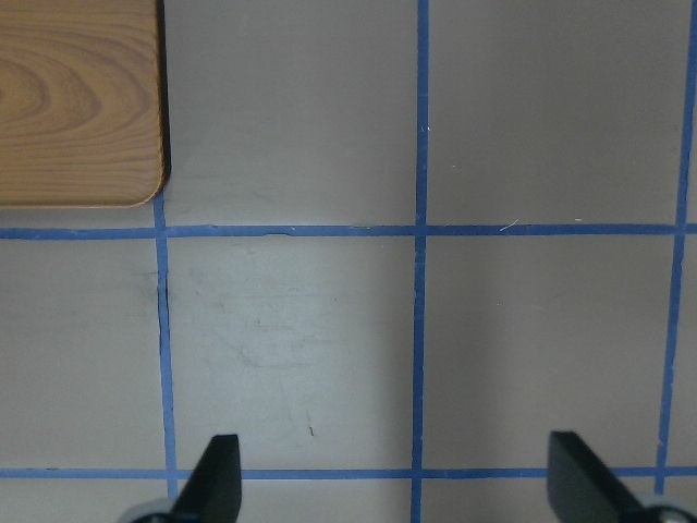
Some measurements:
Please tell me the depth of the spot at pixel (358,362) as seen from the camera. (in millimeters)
Somewhere near 480 millimeters.
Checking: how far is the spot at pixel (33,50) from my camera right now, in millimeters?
It's roughly 444 millimeters from the lens.
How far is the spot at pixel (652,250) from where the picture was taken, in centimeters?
That's 46.7 centimeters.
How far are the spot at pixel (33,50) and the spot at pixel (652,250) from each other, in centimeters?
~59.0 centimeters
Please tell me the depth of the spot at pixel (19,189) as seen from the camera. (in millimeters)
About 459 millimeters.
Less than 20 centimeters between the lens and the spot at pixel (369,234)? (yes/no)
no
